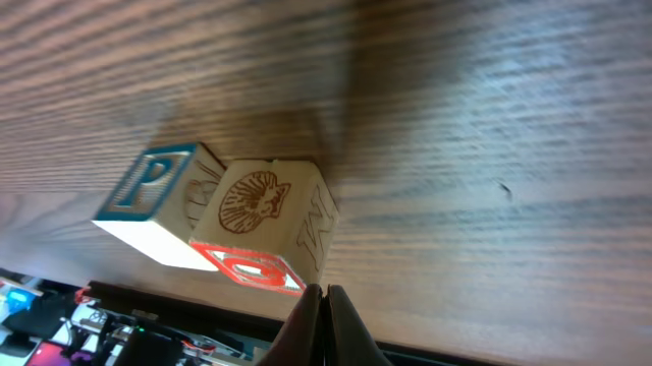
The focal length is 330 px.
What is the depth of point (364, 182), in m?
0.098
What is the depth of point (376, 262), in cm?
14.2
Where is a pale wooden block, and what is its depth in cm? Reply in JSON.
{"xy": [266, 227], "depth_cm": 8.6}
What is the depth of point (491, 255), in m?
0.112
